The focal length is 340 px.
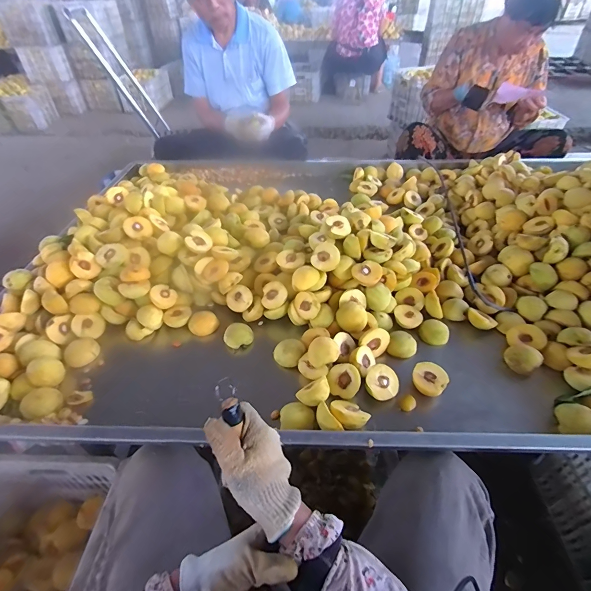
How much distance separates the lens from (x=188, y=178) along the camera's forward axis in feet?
4.234

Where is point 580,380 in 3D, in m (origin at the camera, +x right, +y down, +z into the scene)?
(0.504, 0.151, 0.605)

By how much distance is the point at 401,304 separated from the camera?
770 millimetres

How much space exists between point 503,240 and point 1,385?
113.8 centimetres

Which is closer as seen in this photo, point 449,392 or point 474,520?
point 474,520

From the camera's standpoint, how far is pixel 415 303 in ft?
2.520

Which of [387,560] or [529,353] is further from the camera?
[529,353]

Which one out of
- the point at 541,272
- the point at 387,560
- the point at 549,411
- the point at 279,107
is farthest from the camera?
the point at 279,107

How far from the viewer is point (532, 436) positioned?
0.520 meters

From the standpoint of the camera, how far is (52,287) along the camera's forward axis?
748 millimetres

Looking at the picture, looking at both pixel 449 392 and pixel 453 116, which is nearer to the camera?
pixel 449 392

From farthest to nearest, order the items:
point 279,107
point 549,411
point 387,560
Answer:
point 279,107, point 549,411, point 387,560

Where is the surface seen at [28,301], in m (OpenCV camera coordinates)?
(-0.560, 0.012, 0.731)

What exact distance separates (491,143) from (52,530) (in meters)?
2.092

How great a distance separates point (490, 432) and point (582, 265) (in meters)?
0.480

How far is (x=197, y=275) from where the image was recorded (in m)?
0.781

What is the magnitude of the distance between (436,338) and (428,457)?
0.260 metres

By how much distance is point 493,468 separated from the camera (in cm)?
74.6

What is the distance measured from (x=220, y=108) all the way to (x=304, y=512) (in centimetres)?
171.4

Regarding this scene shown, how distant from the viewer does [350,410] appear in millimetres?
560

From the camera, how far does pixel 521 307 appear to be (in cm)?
74.8

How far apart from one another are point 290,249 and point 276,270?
0.061 meters

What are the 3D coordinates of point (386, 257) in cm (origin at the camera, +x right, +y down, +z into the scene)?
(20.0, -8.3, 75.6)
